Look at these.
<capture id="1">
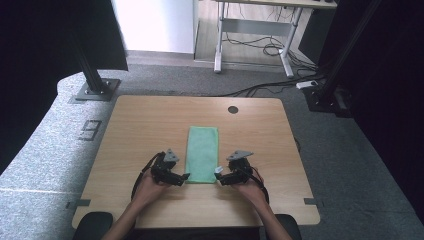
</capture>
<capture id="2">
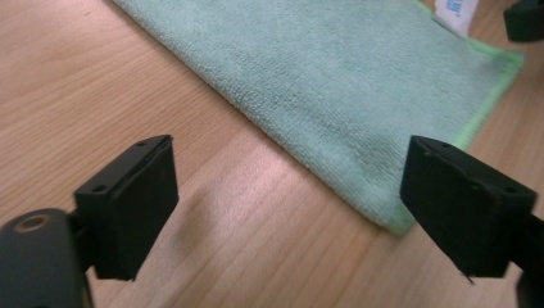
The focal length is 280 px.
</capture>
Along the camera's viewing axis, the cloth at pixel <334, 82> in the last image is thirteen centimetres out.
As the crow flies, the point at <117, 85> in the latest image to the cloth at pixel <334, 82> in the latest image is eleven centimetres.
